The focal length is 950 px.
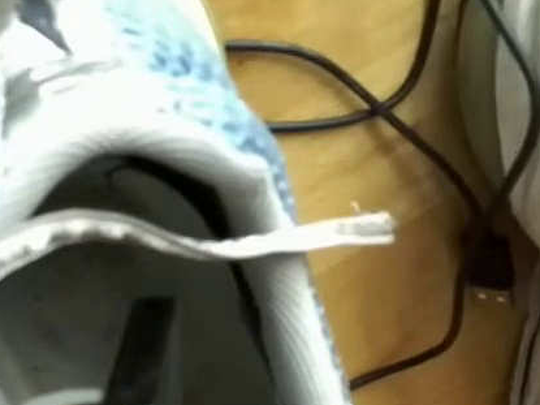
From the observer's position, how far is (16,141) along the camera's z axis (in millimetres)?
133

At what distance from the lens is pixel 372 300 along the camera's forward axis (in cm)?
29.0

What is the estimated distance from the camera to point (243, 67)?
0.245m

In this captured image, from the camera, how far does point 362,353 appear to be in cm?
29.7

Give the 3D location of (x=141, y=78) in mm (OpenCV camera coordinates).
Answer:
(-19, -18, 140)

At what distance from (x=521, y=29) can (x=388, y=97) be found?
0.045 m

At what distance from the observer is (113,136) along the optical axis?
135mm

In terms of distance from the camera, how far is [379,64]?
0.843ft

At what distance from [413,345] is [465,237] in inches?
1.54

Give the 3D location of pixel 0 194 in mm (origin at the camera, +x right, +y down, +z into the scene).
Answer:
(-37, -1, 130)

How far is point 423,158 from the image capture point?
27.4 cm

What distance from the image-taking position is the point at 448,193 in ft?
0.926

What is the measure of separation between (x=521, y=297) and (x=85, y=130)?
20.8 cm

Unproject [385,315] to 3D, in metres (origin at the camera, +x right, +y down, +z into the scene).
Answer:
(0.036, 0.035, 0.294)

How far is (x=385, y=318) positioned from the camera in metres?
0.294
